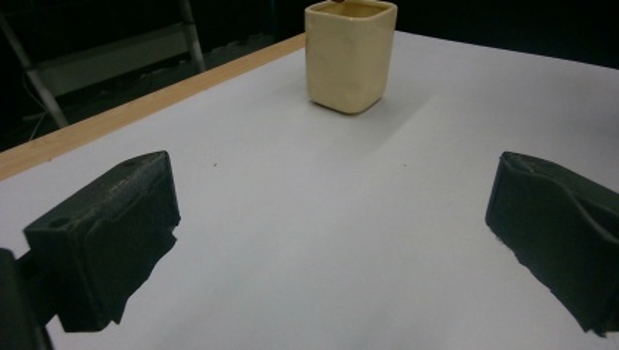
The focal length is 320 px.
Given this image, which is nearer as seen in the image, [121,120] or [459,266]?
[459,266]

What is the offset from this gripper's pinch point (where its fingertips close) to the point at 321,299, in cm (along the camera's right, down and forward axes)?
(0.3, 8.5, 9.6)

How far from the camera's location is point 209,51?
7.225ft

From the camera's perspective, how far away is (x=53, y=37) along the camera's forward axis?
1.409 meters

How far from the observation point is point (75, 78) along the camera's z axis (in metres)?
1.429

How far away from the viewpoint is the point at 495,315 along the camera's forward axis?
0.638 feet

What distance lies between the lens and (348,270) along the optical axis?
221 millimetres

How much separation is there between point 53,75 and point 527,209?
178.8 cm

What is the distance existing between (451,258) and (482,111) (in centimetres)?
23.7

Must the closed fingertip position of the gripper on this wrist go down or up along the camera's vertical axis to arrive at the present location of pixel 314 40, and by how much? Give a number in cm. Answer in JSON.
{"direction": "up", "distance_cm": 14.3}

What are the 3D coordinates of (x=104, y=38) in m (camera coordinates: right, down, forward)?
(-0.977, -0.651, 1.495)

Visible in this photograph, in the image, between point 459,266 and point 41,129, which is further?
point 41,129

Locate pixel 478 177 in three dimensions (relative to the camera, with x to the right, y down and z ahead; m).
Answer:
(0.157, 0.002, 0.295)

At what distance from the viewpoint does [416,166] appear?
30.7cm

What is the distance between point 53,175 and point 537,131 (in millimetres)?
507

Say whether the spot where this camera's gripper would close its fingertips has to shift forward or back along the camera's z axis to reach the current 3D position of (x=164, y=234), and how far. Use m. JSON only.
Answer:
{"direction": "back", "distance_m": 0.033}

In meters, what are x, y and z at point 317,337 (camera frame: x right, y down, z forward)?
(0.005, 0.096, 0.186)

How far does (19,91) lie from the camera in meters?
1.319

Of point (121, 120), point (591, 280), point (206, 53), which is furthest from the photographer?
point (206, 53)

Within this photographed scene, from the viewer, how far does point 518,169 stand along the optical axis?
7.7cm

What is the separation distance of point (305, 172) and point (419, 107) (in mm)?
189

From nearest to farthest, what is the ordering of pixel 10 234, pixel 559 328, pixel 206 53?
pixel 559 328 < pixel 10 234 < pixel 206 53

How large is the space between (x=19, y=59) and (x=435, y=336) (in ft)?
5.546

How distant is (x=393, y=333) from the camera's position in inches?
7.37

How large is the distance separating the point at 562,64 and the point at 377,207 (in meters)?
0.447

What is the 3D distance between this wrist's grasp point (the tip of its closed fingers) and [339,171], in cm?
19.7

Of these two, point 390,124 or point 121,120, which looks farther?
point 121,120
